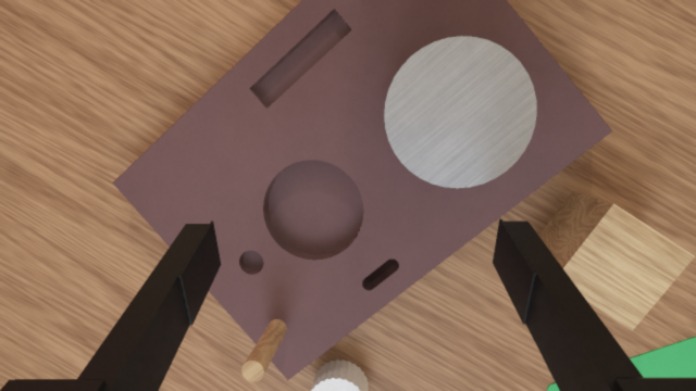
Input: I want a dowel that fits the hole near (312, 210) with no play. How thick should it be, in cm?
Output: 4.5
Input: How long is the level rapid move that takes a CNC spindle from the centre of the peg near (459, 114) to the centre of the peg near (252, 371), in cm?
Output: 12.2
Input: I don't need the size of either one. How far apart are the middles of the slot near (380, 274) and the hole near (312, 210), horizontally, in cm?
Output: 4.2
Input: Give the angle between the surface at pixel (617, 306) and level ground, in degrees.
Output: 0
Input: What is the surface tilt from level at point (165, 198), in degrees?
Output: 0
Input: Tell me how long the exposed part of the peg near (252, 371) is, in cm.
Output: 3.7
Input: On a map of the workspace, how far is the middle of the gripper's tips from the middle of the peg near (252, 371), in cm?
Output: 7.0
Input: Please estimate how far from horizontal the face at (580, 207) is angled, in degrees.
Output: 90
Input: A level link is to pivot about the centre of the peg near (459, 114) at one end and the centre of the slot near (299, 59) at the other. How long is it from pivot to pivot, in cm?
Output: 6.6
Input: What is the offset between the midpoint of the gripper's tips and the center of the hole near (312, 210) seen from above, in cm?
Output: 2.4
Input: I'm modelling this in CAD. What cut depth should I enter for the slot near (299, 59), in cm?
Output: 0.5
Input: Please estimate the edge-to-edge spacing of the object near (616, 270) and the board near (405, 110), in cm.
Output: 1.6
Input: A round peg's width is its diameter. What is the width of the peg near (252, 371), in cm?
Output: 0.9
